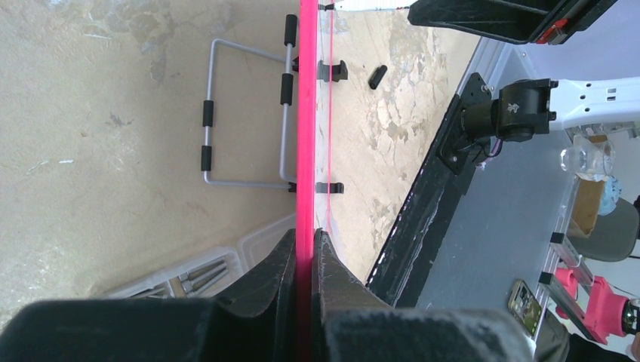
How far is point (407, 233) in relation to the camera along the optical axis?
52.0 centimetres

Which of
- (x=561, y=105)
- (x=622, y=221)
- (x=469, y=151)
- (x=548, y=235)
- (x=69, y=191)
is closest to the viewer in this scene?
(x=69, y=191)

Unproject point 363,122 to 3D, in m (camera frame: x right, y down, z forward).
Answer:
(0.055, -0.088, 0.466)

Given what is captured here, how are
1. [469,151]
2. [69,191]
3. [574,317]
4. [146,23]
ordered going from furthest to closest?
[574,317] → [469,151] → [146,23] → [69,191]

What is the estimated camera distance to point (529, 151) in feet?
2.47

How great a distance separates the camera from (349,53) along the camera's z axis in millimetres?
450

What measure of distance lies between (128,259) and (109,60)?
0.599 ft

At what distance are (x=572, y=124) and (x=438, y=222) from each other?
0.782ft

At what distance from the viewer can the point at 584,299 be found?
3.125 ft

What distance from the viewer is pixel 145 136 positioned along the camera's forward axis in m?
0.31

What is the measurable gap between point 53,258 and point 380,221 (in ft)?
1.25

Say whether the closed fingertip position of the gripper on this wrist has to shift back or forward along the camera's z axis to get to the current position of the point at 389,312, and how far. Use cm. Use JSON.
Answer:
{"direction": "back", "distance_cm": 11.5}

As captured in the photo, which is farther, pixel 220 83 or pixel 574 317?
pixel 574 317

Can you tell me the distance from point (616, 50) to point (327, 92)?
2.116 ft

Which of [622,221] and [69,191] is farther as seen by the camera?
[622,221]

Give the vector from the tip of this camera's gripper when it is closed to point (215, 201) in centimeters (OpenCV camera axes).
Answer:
(-10.9, -0.5, 19.8)

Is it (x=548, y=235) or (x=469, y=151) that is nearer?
(x=469, y=151)

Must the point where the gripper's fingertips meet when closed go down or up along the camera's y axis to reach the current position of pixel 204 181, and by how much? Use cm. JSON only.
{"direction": "up", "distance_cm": 2.7}

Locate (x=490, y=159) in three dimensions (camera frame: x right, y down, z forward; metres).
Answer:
(0.334, -0.049, 0.653)

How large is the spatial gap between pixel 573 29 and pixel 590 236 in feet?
4.72

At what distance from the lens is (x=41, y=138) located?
264 mm

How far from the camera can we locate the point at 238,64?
35.9 centimetres

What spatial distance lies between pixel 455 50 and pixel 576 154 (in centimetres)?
53.1

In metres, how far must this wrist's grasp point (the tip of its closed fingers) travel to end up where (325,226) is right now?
0.27

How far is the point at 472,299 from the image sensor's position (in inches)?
24.58

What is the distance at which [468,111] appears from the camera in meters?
0.57

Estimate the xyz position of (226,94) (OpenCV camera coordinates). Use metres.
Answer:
(-0.108, -0.097, 0.352)
